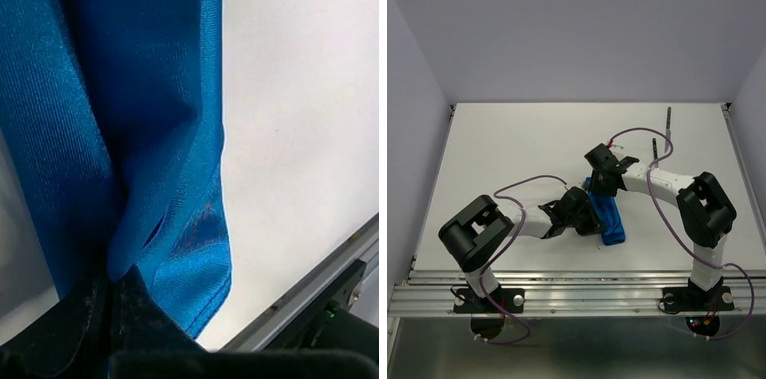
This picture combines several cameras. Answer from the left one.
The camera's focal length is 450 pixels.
* **distance, fingertips to the napkin at column 140, row 90:** 5.9 cm
